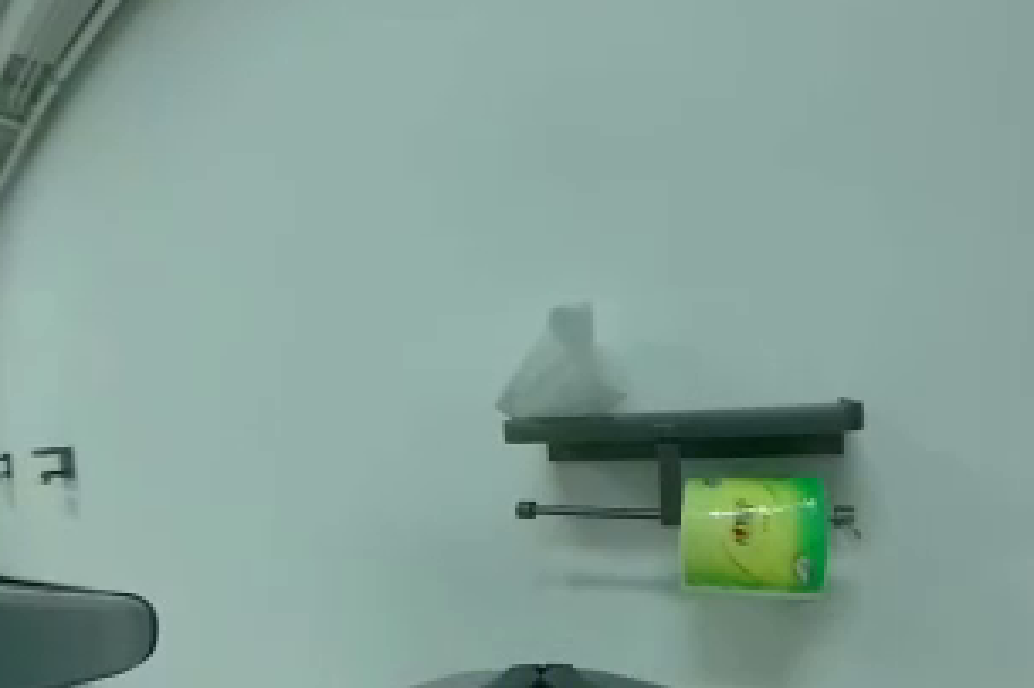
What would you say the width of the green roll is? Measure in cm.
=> 10.8
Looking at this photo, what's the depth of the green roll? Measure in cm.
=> 34.6
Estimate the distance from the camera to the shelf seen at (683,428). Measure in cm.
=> 38.3
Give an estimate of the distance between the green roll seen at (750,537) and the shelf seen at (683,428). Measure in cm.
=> 9.5
